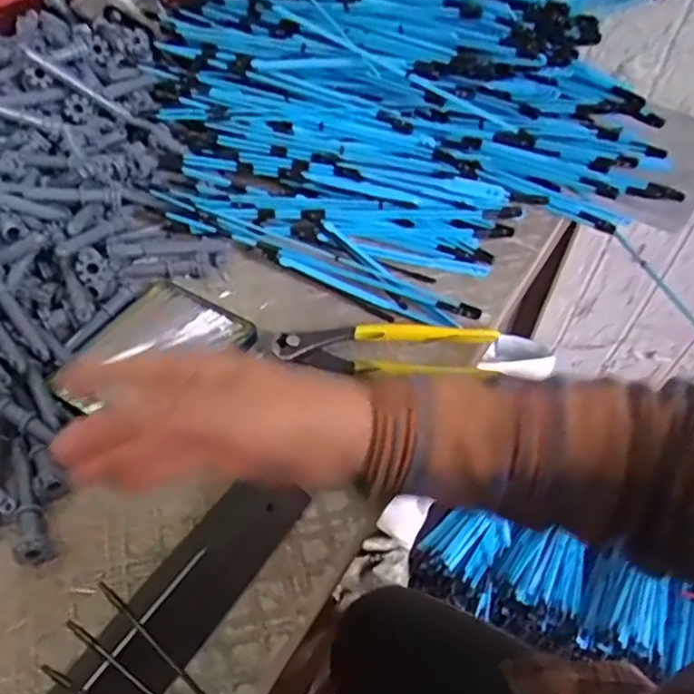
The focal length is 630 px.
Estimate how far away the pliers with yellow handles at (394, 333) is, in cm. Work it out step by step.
Edges: (270, 347), (495, 343)
Real size ≈ 16.6 cm
Apparent size = √((495 − 270)² + (347 − 343)²) = 225 px
Depth = focal length × real size ÷ apparent size = 630 × 16.6 ÷ 225 = 46.5 cm
